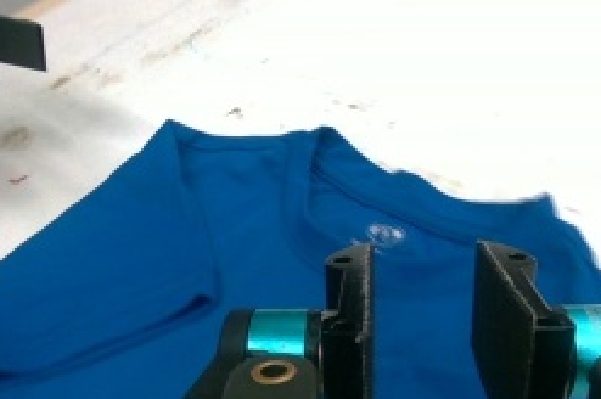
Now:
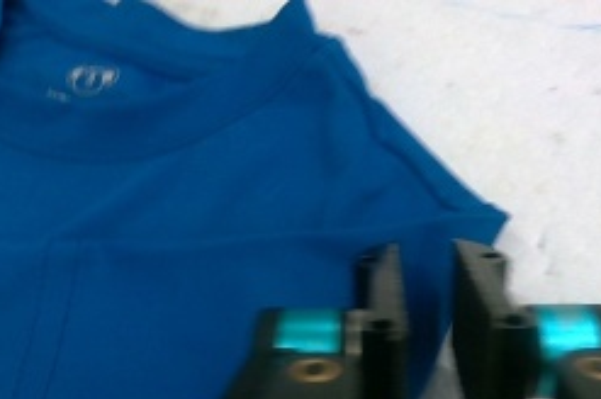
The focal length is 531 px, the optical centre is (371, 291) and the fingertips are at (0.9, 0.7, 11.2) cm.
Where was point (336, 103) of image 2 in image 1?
[577, 274]
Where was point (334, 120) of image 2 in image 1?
[575, 286]
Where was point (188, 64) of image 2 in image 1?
[453, 228]
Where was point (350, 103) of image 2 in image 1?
[586, 274]
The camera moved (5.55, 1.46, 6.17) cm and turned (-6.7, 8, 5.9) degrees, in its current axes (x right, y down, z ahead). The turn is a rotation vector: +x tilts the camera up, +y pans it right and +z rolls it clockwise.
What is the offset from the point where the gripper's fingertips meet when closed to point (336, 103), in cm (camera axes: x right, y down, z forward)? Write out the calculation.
Same point in image 1: (577, 274)
Lens distortion: small
Without the rotation = (577, 274) rotated by (6.7, -8, -5.9) degrees = (492, 197)
Shift in x = 492 - 336 = 156 px
Pixels from centre = 492 - 371 = 121 px
Depth = (focal length × move right - pixels from centre × move ahead) / shift = (531 × 5.55 - 121 × 6.17) / 156 = (2947.05 - 746.57) / 156 = 2200.48 / 156 = 14.1 cm
Right of the camera = (x - centre x) × depth / focal length = (336 - 371) × 14.1 / 531 = -0.9 cm
Down from the camera = (y - centre y) × depth / focal length = (103 - 291) × 14.1 / 531 = -5.0 cm
Offset = (right, down, depth) - fingertips = (-0.9, -5.0, 14.1) - (0.9, 0.7, 11.2) = (-1.8, -5.7, 2.9) cm
Is that point where the fingertips would close? no
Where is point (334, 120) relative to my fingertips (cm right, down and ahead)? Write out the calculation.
Same point in image 1: (575, 286)
Lens distortion: small
Without the rotation = (575, 286) rotated by (6.7, -8, -5.9) degrees = (491, 208)
Shift in x = 491 - 334 = 157 px
Pixels from centre = 491 - 371 = 120 px
Depth = (focal length × move right - pixels from centre × move ahead) / shift = (531 × 5.55 - 120 × 6.17) / 157 = (2947.05 - 740.4) / 157 = 2206.65 / 157 = 14.1 cm
Right of the camera = (x - centre x) × depth / focal length = (334 - 371) × 14.1 / 531 = -1.0 cm
Down from the camera = (y - centre y) × depth / focal length = (120 - 291) × 14.1 / 531 = -4.5 cm
Offset = (right, down, depth) - fingertips = (-1.0, -4.5, 14.1) - (0.9, 0.7, 11.2) = (-1.9, -5.2, 2.9) cm
Is that point where the fingertips would close? no
